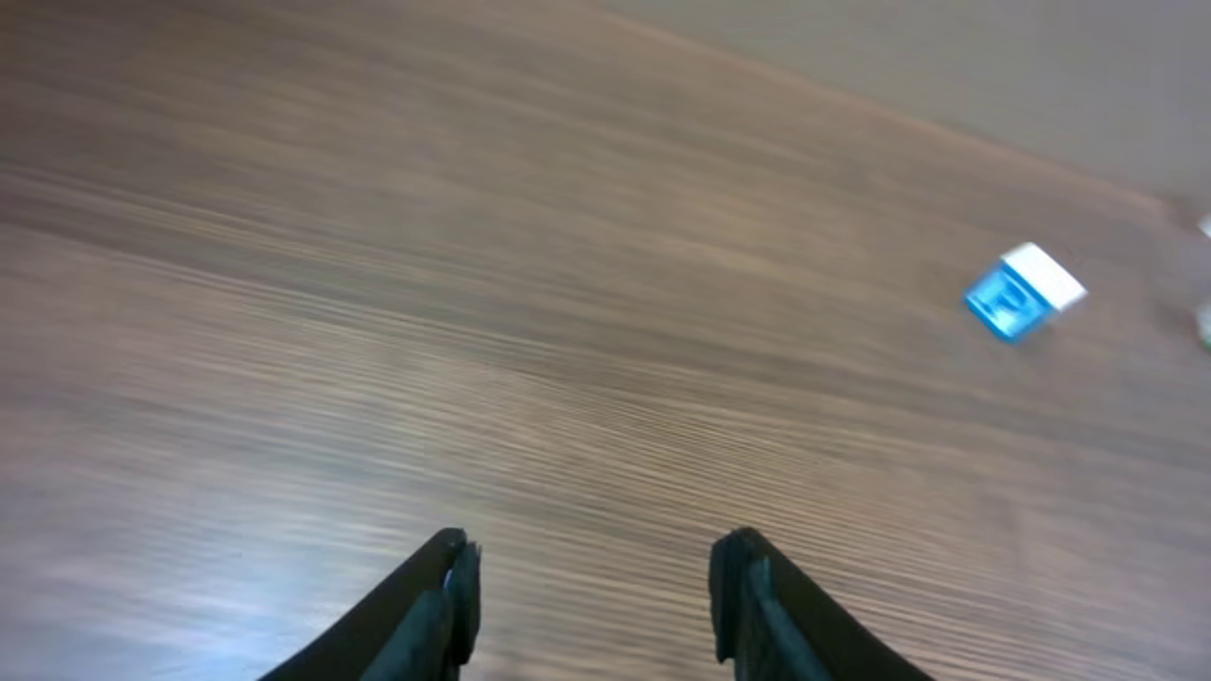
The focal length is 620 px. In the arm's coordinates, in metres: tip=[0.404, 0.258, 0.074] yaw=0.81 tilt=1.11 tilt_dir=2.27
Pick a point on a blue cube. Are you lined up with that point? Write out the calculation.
Blue cube: at (1028, 290)
Where the gripper would land if lowered vertically: (529, 658)
Offset right in the image: about 0.212 m
Offset up in the image: about 0.157 m
Image right, in the arm's axes = (cos(yaw), sin(yaw)) = (cos(0.81), sin(0.81)) = (0.689, 0.724)
Image up, in the arm's axes = (-sin(yaw), cos(yaw)) = (-0.724, 0.689)
Move = offset right * image right + offset up * image up = 0.212 * (0.689, 0.724) + 0.157 * (-0.724, 0.689) = (0.032, 0.262) m
Target = tip + move = (0.404, 0.258) + (0.032, 0.262) = (0.436, 0.520) m
Distance to move = sqrt(0.032^2 + 0.262^2) = 0.264 m
Lined up (within 0.02 m)? 0.264 >= 0.02, so no
